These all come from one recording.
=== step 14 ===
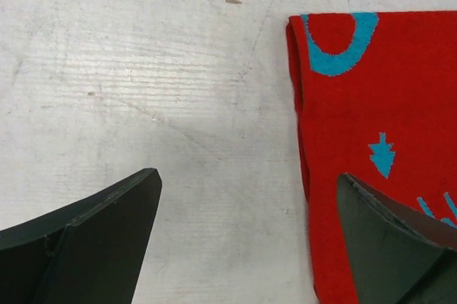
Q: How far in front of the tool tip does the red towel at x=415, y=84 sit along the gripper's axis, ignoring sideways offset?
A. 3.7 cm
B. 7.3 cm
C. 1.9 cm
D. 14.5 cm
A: D.
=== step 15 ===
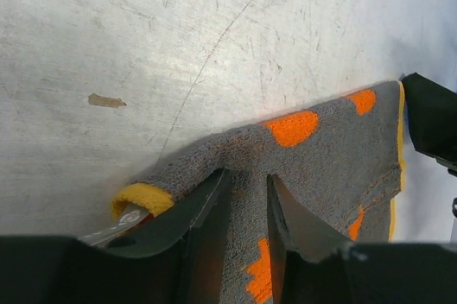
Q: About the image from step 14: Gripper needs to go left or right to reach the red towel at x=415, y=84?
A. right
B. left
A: A.
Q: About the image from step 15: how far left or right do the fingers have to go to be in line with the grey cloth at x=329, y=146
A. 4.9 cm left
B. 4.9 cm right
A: B.
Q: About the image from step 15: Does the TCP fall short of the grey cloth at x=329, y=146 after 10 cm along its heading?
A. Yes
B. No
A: B.
